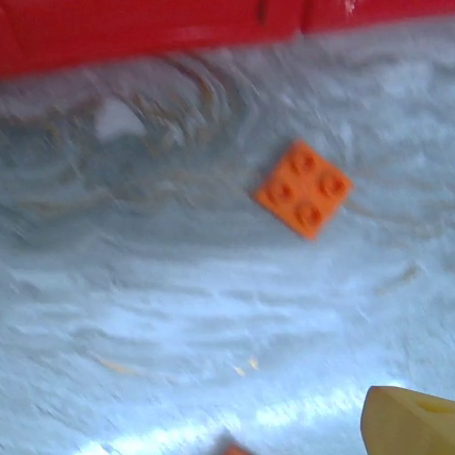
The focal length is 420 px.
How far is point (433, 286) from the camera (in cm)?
19.3
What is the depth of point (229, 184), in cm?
19.0
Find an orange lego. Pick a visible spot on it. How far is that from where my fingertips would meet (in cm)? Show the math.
Where the fingertips would meet: at (173, 412), depth ≈ 9.3 cm
Orange lego: at (305, 188), depth ≈ 18.0 cm
Forward = object depth − fingertip depth = 18.0 − 9.3 = 8.7 cm
Right of the fingertips ≈ 5.8 cm
Down from the fingertips ≈ -6.4 cm
Distance = √(forward² + right² + down²) = √(8.7² + 5.8² + (-6.4)²) = 12.3 cm
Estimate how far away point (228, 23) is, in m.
0.15
